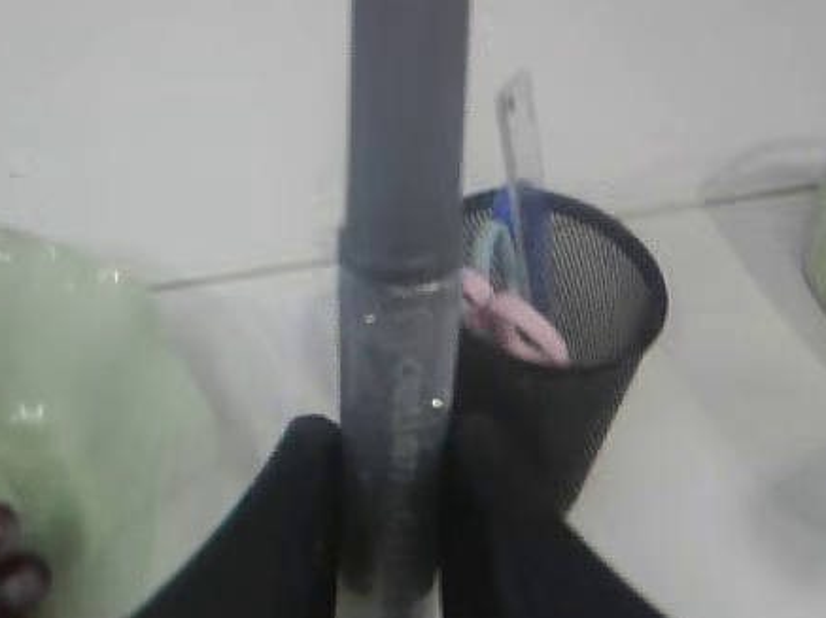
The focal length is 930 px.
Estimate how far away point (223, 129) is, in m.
0.503
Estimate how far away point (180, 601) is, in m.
0.077
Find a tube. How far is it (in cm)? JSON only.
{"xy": [403, 231], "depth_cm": 9.7}
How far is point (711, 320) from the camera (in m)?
0.437
